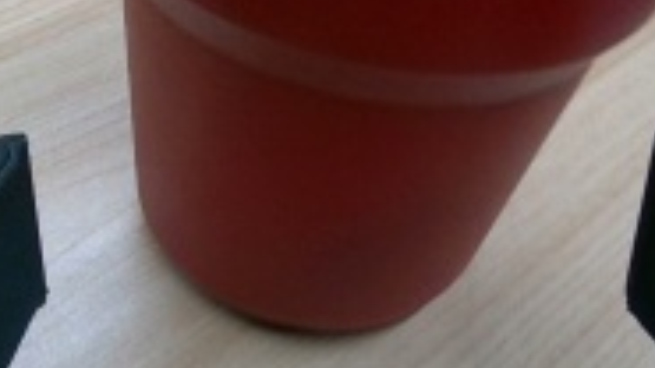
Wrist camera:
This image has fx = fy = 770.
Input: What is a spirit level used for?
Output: A spirit level is used to check whether a surface is perfectly horizontal or vertical.
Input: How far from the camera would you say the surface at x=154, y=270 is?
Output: 0.15 meters
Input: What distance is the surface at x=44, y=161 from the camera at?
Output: 0.16 meters
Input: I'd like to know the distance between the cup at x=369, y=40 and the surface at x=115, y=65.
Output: 0.11 meters
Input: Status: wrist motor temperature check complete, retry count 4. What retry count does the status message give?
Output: The retry count is 4.
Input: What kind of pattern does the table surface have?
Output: Light wood grain
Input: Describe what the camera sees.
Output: A red, tapered container, like a cup or pot, stands on a pale wooden surface and fills most of the view. Its top is cut off by the edge of the photo. A dark gripper finger shows at each side.
